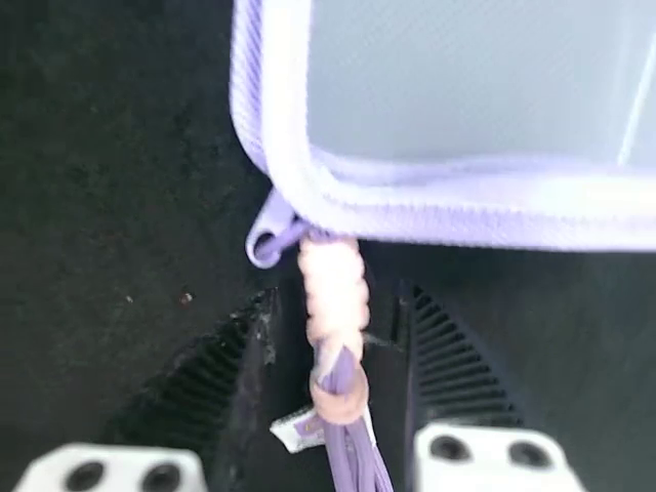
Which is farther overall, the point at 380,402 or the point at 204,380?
the point at 380,402

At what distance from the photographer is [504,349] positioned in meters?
0.168

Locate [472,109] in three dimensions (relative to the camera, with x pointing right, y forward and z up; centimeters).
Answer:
(4.3, 13.4, 3.7)

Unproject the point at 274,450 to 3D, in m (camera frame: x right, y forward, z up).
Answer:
(-0.016, 0.152, -0.069)

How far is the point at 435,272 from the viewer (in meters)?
0.149

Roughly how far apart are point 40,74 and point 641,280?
206 mm

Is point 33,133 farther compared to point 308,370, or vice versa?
point 308,370

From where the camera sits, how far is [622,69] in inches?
5.69

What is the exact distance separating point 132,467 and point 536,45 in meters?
0.142

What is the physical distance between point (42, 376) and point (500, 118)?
145 mm

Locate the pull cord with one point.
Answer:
[330,272]

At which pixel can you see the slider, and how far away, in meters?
(269, 234), 0.125 meters

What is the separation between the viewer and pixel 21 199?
4.18 inches

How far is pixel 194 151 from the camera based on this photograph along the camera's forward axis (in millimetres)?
114

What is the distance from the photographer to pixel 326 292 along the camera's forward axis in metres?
0.116

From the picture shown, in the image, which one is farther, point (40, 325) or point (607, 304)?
point (607, 304)

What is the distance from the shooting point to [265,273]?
129 millimetres

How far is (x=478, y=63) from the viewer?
0.426 ft

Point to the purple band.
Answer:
(461,200)

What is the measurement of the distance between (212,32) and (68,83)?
0.110 ft
